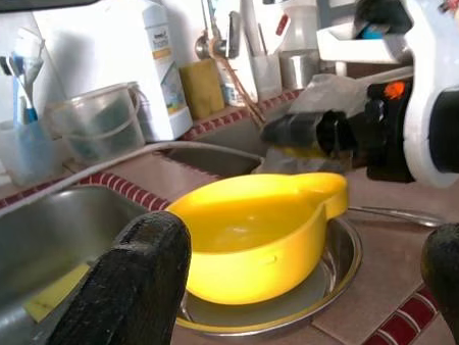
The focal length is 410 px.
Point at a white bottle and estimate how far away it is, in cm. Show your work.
Pixel: (139, 37)
Endpoints: (113, 66), (171, 52)
Apparent size = sqrt((171 - 113)^2 + (66 - 52)^2) = 60 px
True size: about 8.7 cm
Distance from the camera = focal length * true size / apparent size = 410 * 8.7 / 60 = 59.4 cm
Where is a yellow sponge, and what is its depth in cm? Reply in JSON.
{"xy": [40, 307], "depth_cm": 52.3}
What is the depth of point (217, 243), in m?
0.294
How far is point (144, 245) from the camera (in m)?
0.080
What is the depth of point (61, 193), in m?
0.540
